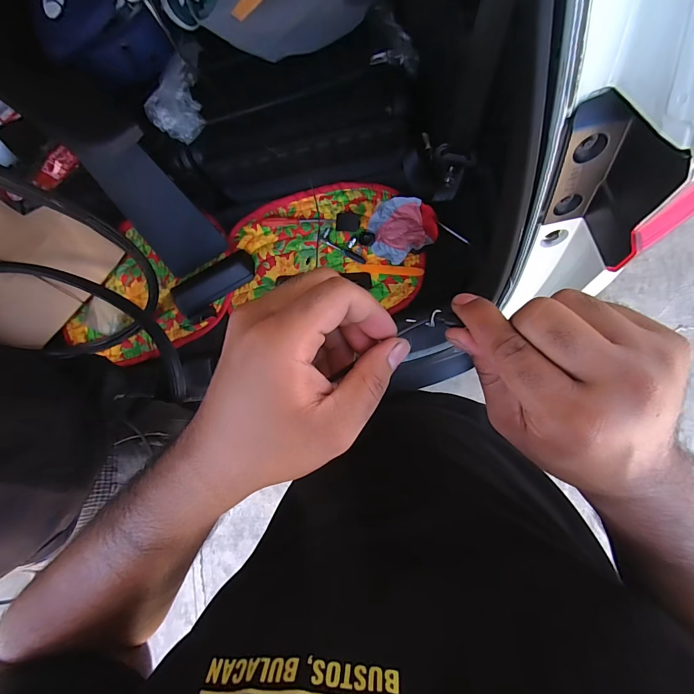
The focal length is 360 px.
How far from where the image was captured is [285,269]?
906mm

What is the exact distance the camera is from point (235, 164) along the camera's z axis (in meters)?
0.823

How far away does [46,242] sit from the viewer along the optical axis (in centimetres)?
91.4

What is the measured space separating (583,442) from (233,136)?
88.4cm

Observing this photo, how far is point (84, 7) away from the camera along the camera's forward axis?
2.453ft

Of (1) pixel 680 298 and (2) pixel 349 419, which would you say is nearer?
(2) pixel 349 419

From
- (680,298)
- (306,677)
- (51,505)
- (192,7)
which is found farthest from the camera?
(680,298)

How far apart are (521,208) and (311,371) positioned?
358 millimetres

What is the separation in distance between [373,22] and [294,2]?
0.175 meters

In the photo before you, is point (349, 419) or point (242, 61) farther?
point (242, 61)

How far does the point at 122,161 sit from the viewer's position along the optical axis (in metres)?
0.774

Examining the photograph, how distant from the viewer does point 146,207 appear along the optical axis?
0.843 m

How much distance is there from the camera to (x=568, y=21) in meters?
0.266

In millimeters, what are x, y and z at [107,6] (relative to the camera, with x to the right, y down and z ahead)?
(-496, -705, 741)

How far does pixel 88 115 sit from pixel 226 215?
1.120ft

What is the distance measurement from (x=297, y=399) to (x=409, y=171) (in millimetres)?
829

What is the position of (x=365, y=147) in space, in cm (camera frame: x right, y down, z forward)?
(4.2, -45.3, 81.3)

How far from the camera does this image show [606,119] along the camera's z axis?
317mm

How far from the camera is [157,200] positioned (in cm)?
84.0

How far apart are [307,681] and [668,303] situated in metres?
1.650

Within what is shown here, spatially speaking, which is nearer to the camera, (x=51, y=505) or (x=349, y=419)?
(x=349, y=419)

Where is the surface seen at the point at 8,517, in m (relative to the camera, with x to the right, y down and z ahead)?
(-0.393, 0.198, 0.415)

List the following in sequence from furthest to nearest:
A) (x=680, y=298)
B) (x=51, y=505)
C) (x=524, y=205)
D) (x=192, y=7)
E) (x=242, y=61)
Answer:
(x=680, y=298)
(x=242, y=61)
(x=192, y=7)
(x=51, y=505)
(x=524, y=205)
